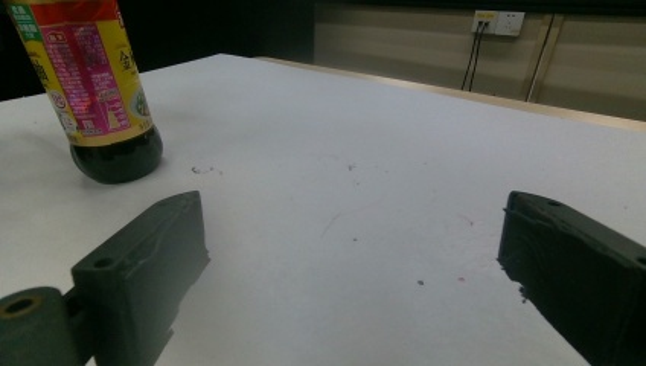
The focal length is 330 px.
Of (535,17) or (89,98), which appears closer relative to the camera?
(89,98)

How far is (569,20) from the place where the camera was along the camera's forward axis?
45.31 inches

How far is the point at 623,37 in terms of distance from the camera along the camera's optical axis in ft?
3.571

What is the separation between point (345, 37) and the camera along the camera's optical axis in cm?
164.2

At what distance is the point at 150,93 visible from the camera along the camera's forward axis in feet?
1.529

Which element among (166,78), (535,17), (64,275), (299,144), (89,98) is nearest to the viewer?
(64,275)

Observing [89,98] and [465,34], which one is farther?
[465,34]

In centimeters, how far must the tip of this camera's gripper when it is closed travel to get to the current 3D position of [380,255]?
9.2

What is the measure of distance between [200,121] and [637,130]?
18.22 inches

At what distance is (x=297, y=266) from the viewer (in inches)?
7.38

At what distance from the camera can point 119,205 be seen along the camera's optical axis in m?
0.239

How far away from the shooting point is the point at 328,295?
6.68 inches

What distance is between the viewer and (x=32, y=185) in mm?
266

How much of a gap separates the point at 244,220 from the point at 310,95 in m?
0.267

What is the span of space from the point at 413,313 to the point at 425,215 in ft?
0.263

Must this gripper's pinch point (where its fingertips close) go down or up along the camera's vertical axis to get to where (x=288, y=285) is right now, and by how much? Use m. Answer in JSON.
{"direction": "down", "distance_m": 0.048}

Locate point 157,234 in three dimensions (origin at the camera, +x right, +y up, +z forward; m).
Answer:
(-0.033, -0.010, 0.065)

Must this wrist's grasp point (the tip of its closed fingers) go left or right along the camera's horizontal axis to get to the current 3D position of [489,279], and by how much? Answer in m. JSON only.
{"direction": "right", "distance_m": 0.081}

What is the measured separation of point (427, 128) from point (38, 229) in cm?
33.5

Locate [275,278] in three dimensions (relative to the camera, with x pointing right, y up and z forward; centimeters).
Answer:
(-2.6, -5.2, 18.0)

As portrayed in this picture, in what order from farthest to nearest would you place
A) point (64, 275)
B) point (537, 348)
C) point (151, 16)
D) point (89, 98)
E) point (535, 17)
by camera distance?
point (535, 17), point (151, 16), point (89, 98), point (64, 275), point (537, 348)

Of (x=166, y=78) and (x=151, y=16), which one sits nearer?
(x=166, y=78)

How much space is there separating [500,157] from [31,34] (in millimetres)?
358

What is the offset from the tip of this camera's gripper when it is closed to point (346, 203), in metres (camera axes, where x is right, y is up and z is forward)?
(0.008, -0.008, 0.124)

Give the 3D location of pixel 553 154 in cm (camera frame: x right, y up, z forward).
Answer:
(20.8, 2.5, 29.6)

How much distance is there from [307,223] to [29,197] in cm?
21.7

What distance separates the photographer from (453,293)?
0.169 metres
